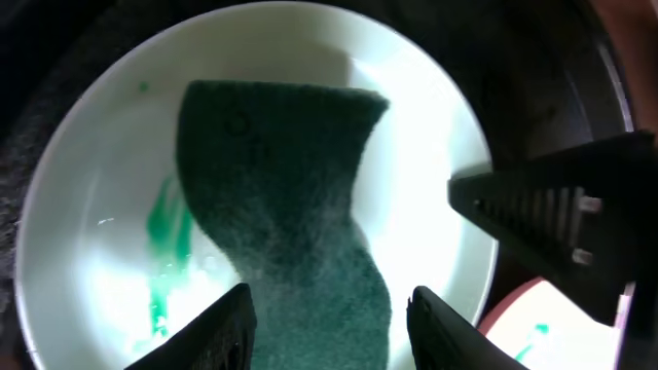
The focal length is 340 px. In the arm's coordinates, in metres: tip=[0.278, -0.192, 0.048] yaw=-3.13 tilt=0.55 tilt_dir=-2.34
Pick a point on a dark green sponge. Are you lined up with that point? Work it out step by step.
Dark green sponge: at (279, 207)
Spot straight below the gripper: (277, 253)
Gap right in the image ≈ 0.000 m
Gap up in the image ≈ 0.021 m
Image right, in the arm's axes = (cos(yaw), sin(yaw)) = (cos(-3.13), sin(-3.13)) = (-1.000, -0.012)
Image up, in the arm's axes = (-sin(yaw), cos(yaw)) = (0.012, -1.000)
Move = gap right * image right + gap up * image up = 0.000 * (-1.000, -0.012) + 0.021 * (0.012, -1.000) = (0.000, -0.021) m
Target = tip + move = (0.278, -0.192) + (0.000, -0.021) = (0.278, -0.213) m
Length of the move = sqrt(0.000^2 + (-0.021)^2) = 0.021 m
Lined up (within 0.02 m)? 0.021 >= 0.02, so no
